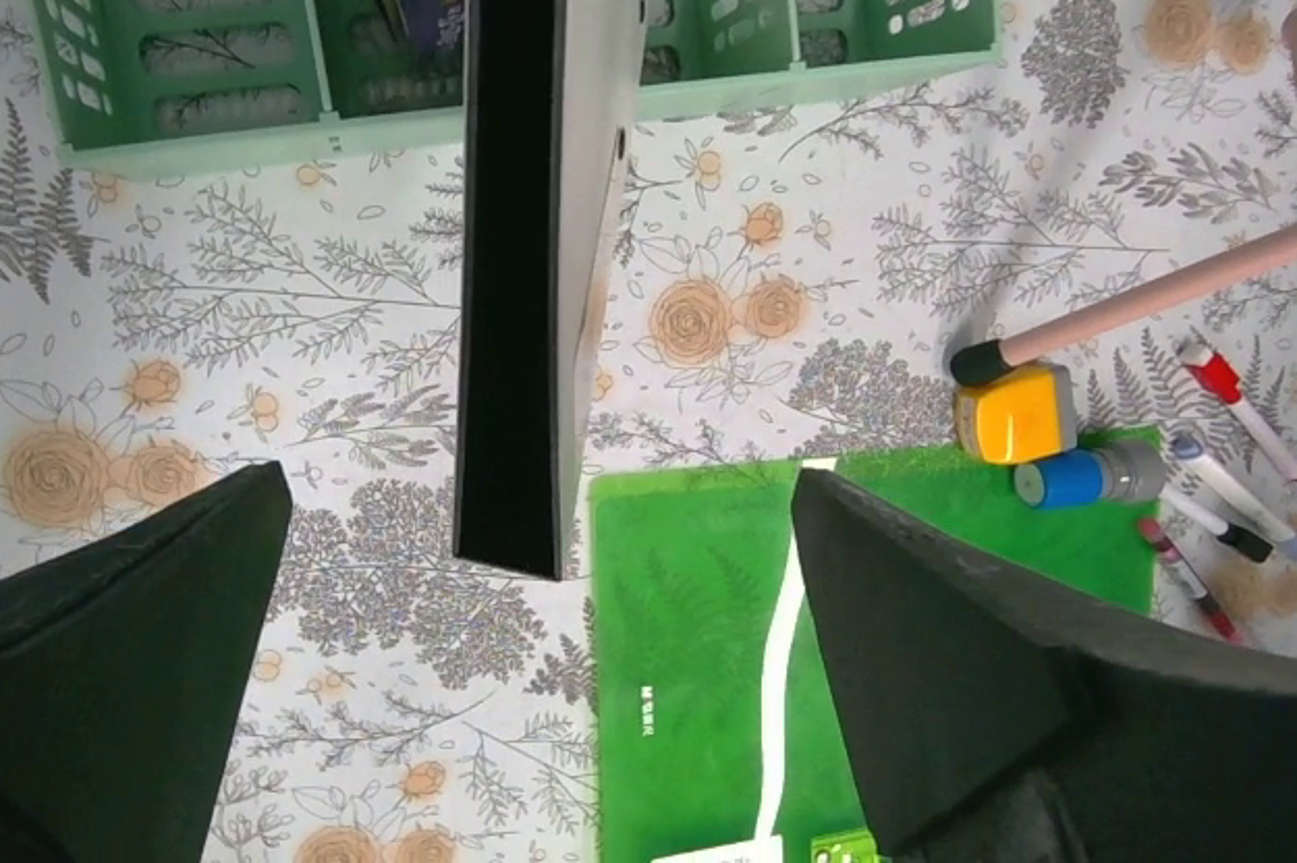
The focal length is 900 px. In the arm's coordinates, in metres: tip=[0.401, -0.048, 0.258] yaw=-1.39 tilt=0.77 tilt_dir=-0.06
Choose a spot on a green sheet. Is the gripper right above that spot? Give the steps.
Green sheet: at (690, 521)
Where the gripper would land: (419, 347)
Error right in the picture ≈ 0.126 m
Error up in the picture ≈ -0.086 m
Picture right, in the arm's axes = (cos(yaw), sin(yaw)) = (cos(-1.39), sin(-1.39)) = (0.180, -0.984)
Picture up, in the arm's axes = (-sin(yaw), cos(yaw)) = (0.984, 0.180)
Move = error right × picture right + error up × picture up = 0.126 × (0.180, -0.984) + (-0.086) × (0.984, 0.180) = (-0.062, -0.139) m
Target = tip + move = (0.401, -0.048) + (-0.062, -0.139) = (0.339, -0.187) m
Length of the move = √((-0.062)² + (-0.139)²) = 0.152 m
Lined up (within 0.02 m)? 0.152 ≥ 0.02, so no
